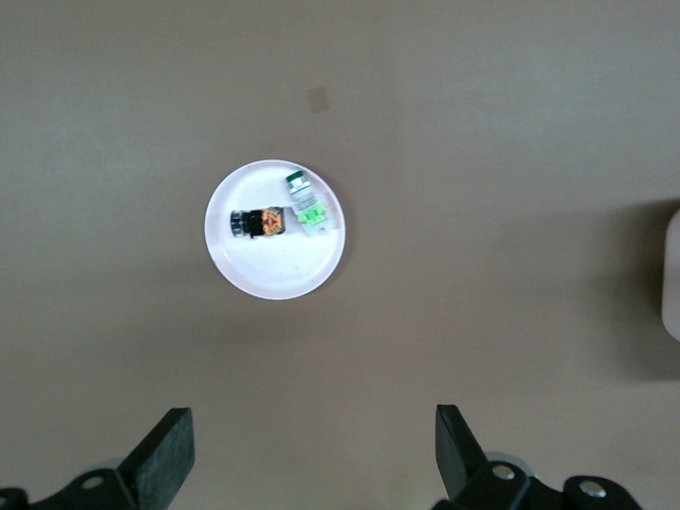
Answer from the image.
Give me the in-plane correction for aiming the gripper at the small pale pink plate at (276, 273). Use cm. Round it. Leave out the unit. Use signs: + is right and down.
[-8, -1]
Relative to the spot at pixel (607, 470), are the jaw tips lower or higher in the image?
higher
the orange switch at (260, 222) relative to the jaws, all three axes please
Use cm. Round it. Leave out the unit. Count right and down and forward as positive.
[-10, -8, 37]
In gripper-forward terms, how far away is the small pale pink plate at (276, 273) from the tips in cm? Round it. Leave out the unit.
41
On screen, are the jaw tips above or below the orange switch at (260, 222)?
below
